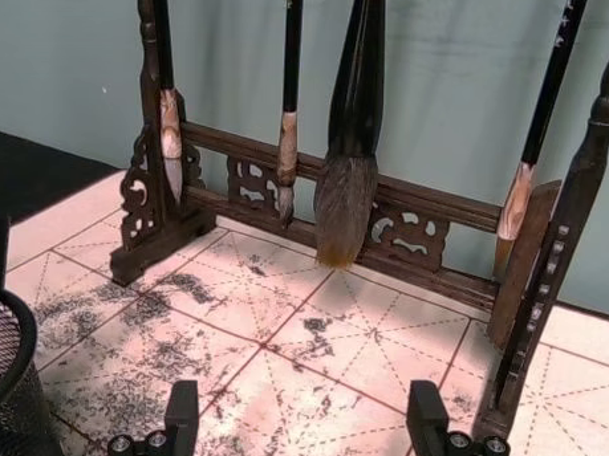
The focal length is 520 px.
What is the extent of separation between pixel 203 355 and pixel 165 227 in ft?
0.363

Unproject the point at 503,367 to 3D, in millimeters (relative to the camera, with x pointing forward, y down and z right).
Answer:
(260, 69, 98)

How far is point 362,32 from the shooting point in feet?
0.741

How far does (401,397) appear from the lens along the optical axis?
286mm

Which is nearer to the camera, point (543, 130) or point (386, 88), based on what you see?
point (543, 130)

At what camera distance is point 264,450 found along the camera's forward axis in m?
0.254

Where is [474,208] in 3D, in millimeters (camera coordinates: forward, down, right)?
(259, -9, 82)

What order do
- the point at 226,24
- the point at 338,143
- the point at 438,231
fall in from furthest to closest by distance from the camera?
the point at 226,24 → the point at 438,231 → the point at 338,143

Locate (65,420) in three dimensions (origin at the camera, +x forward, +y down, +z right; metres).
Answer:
(0.262, 0.100, -0.123)

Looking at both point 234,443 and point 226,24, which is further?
point 226,24

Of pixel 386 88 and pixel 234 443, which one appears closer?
pixel 234 443

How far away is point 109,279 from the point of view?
0.363m

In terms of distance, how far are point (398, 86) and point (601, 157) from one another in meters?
0.169

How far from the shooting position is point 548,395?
29.1 cm

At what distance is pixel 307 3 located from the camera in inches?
14.43

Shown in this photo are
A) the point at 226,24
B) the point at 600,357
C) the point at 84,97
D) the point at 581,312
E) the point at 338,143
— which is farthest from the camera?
the point at 84,97

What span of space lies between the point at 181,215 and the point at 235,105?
0.109 m

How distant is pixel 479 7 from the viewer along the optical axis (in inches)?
12.58

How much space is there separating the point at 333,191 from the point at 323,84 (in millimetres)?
156

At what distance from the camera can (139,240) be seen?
361 millimetres

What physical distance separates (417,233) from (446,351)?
0.083 meters

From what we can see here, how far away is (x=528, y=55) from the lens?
319mm

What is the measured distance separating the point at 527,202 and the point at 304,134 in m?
0.215
